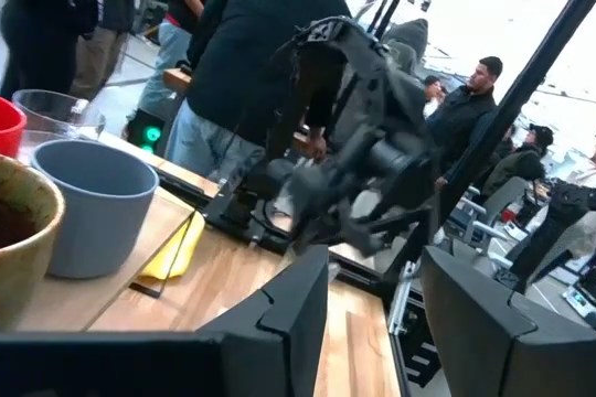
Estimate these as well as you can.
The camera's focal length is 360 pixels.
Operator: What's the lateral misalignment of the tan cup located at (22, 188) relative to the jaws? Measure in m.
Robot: Around 0.202 m left.
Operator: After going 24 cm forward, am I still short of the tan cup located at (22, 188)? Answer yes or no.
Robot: no
